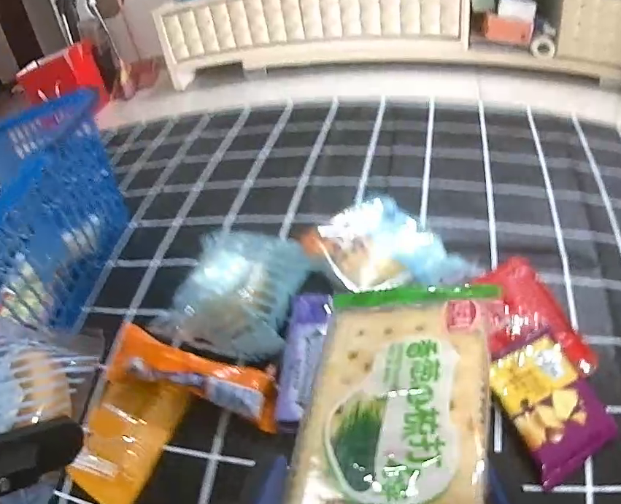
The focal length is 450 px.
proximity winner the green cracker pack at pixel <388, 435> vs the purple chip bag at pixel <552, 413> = the green cracker pack
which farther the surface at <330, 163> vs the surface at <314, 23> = the surface at <314, 23>
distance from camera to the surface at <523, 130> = 380 mm
